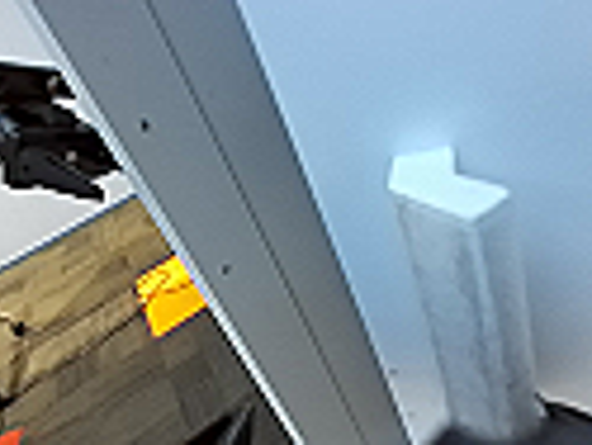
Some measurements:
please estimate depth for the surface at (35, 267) 3.0 metres.
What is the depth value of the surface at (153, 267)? 2.4 metres.
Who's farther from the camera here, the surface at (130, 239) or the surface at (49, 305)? The surface at (130, 239).
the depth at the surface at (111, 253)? 2.8 metres.
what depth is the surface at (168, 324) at 1.9 metres.
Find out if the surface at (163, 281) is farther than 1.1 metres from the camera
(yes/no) Yes.
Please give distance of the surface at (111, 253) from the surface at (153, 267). 0.5 metres.
